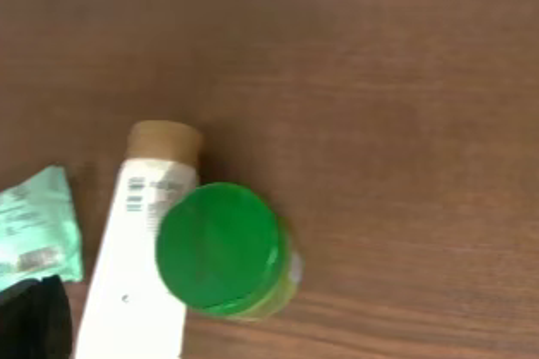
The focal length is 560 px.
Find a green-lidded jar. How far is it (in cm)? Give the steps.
Position in the image: (227, 258)
Opposite edges: (178, 298), (276, 217)
Apparent size = √((276 − 178)² + (298 − 217)²) = 127 px
True size ≈ 6.3 cm
Depth = focal length × true size / apparent size = 560 × 6.3 / 127 = 27.8 cm
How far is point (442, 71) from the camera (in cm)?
41.0
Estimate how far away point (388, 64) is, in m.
0.417
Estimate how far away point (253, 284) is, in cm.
28.0
